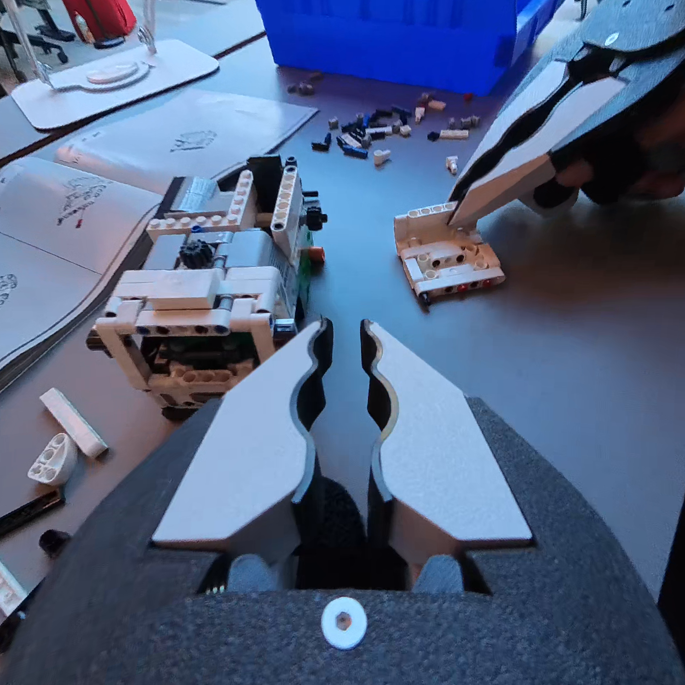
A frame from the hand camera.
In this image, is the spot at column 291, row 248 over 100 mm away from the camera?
yes
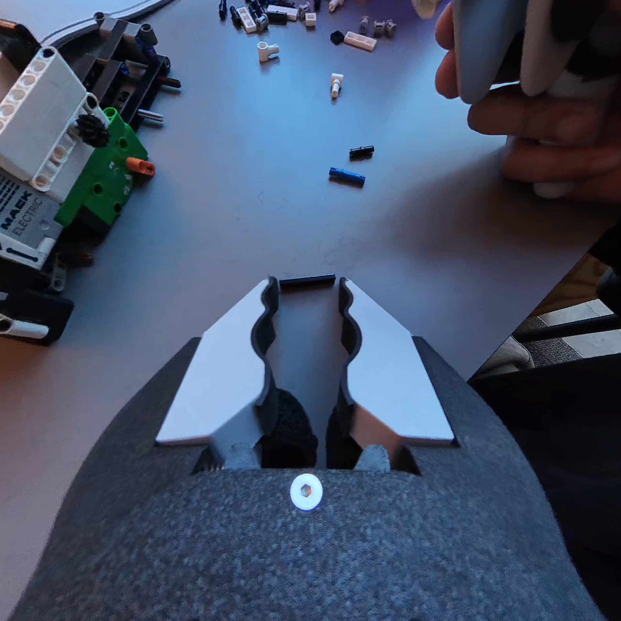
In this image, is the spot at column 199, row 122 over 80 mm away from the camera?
yes
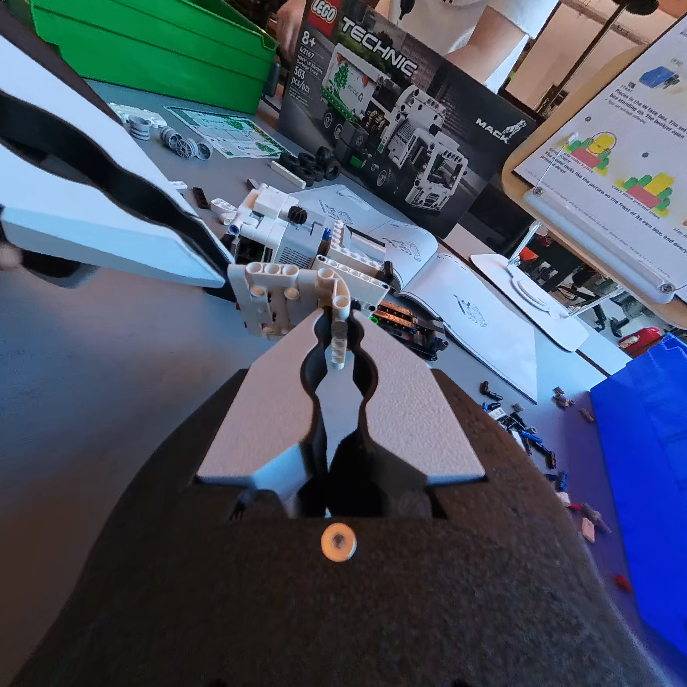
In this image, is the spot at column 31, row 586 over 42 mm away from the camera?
yes
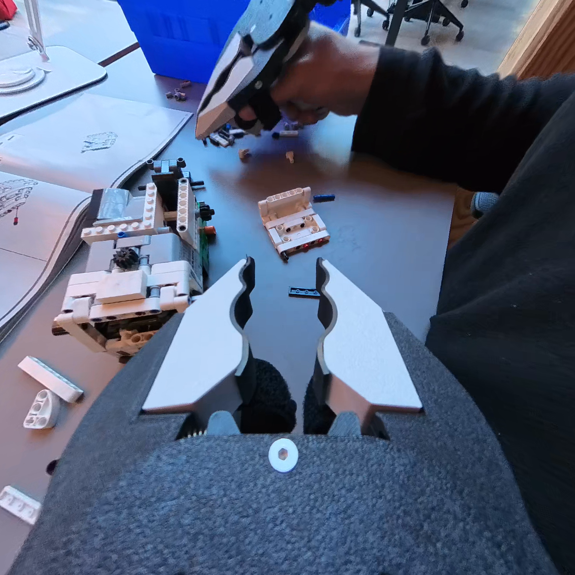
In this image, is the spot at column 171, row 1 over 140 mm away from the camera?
yes
